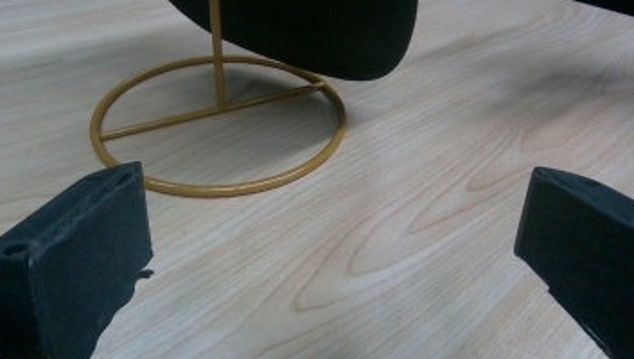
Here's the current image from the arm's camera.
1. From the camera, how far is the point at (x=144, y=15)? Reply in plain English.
The camera depth at the point at (x=144, y=15) is 38.1 centimeters.
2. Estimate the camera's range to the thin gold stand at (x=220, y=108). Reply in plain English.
The thin gold stand at (x=220, y=108) has a depth from the camera of 25.0 centimeters.
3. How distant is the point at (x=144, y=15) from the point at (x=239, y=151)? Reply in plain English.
Straight-line distance, the point at (x=239, y=151) to the point at (x=144, y=15): 25.5 centimeters.
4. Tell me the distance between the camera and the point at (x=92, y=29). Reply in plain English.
From the lens, the point at (x=92, y=29) is about 34.5 centimeters away.
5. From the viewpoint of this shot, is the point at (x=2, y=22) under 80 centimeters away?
yes
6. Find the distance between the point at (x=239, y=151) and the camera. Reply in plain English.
The point at (x=239, y=151) appears at a camera distance of 22.3 centimeters.
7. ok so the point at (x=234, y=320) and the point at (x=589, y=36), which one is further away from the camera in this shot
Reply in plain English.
Of the point at (x=234, y=320) and the point at (x=589, y=36), the more distant from the viewpoint is the point at (x=589, y=36).
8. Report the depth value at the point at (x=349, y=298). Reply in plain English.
From the lens, the point at (x=349, y=298) is about 15.8 centimeters away.
